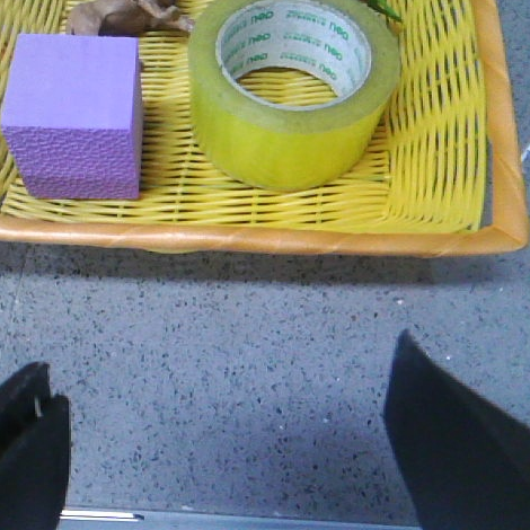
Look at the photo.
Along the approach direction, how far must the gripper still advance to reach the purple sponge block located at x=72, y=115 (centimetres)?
16.2
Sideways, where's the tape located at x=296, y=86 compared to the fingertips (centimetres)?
right by 4.8
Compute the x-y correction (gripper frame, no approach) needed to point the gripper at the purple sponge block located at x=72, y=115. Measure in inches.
left by 2.7, up by 1.5
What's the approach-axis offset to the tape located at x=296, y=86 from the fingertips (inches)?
10.5
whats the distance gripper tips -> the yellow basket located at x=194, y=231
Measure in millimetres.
124
